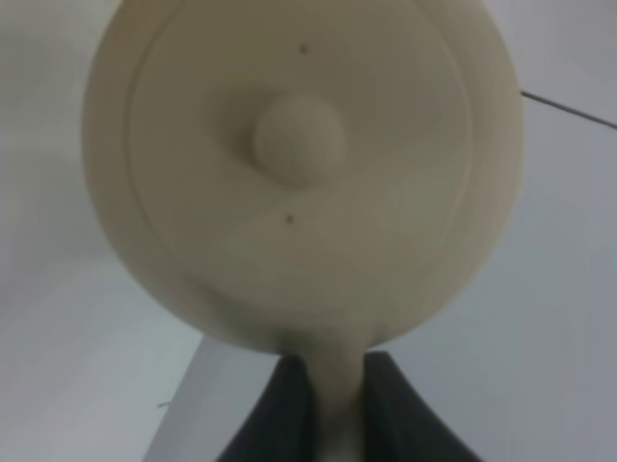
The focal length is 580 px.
Would you say the spot at (45, 112) is behind the spot at (614, 352), depth-wise, from the camera's view? no
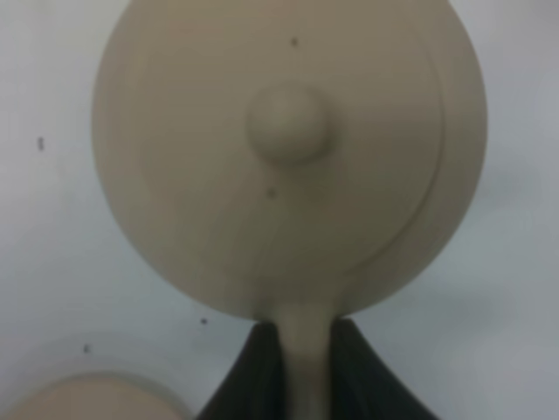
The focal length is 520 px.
Would you say the spot at (546, 301) is behind the spot at (152, 341), depth-wise, from the camera's view? yes
